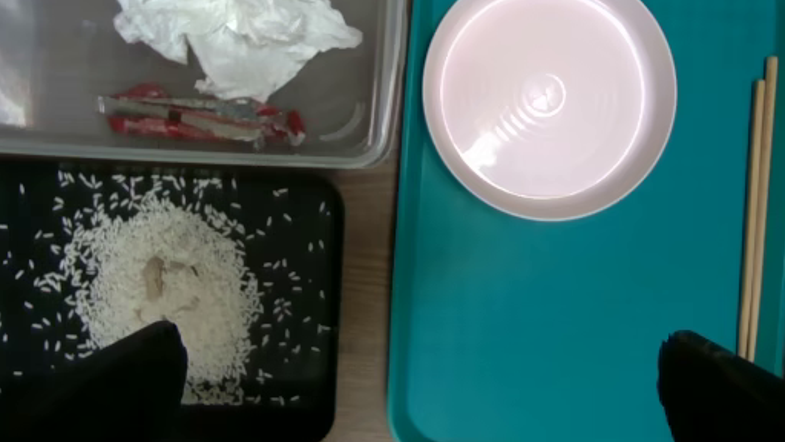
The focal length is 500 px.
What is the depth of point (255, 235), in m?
0.364
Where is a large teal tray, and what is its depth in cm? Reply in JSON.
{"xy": [540, 306], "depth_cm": 38.2}
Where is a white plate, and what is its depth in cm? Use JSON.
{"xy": [551, 68], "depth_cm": 37.7}
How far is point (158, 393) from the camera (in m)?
0.087
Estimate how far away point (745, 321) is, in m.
0.391
